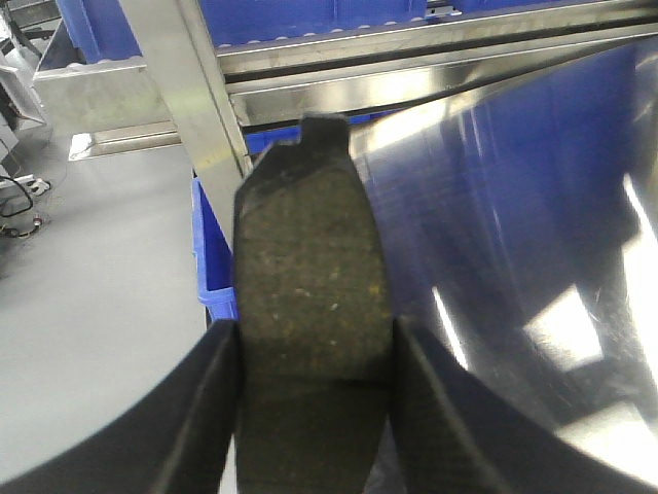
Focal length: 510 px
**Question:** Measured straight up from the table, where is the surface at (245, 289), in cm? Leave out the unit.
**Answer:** 22.2

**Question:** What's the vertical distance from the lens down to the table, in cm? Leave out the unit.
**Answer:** 30.2

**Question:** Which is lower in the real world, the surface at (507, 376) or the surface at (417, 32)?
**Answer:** surface at (507, 376)

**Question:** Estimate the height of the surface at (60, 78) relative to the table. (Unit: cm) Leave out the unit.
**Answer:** 12.2

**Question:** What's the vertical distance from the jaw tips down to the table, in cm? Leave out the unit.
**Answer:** 20.1

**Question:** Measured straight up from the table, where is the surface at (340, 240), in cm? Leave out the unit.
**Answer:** 22.6

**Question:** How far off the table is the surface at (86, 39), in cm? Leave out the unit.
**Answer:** 12.3

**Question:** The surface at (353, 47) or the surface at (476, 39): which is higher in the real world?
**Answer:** surface at (353, 47)

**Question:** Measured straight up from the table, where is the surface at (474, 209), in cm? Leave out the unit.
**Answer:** 0.0

